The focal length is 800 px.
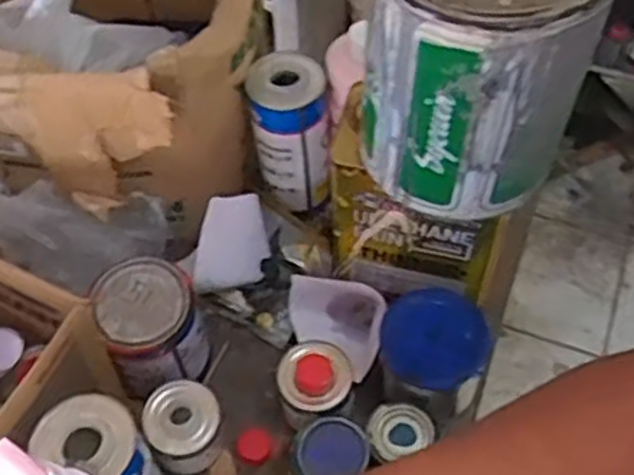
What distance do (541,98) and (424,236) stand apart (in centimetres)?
23.4

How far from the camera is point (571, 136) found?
194.2 cm

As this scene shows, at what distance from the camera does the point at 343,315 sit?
90.4 centimetres

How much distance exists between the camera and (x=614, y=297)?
5.641 ft

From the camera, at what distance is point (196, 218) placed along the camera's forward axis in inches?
35.35

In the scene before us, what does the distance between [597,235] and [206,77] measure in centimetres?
127.7

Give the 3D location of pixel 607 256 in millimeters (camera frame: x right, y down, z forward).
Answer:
(630, 42, 1769)

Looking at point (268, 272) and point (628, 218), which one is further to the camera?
point (628, 218)

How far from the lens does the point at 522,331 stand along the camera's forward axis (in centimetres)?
165.9

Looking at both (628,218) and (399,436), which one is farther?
(628,218)

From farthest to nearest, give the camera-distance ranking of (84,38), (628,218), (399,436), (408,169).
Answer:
(628,218) > (84,38) > (399,436) > (408,169)

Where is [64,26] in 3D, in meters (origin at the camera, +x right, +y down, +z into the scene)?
(-0.257, -0.214, 0.801)

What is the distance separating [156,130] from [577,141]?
1442 millimetres

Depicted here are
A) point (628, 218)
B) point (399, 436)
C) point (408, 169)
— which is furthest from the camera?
point (628, 218)

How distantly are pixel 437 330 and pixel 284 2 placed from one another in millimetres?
889

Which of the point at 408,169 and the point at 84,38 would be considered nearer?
the point at 408,169

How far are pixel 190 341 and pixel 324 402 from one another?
145 millimetres

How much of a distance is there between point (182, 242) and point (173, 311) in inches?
5.97

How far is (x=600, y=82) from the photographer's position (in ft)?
6.409

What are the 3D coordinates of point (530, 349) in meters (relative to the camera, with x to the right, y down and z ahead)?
(0.427, 0.223, 1.625)

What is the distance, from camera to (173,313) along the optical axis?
770mm

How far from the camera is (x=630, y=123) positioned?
6.457 ft

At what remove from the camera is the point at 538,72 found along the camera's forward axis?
531 millimetres
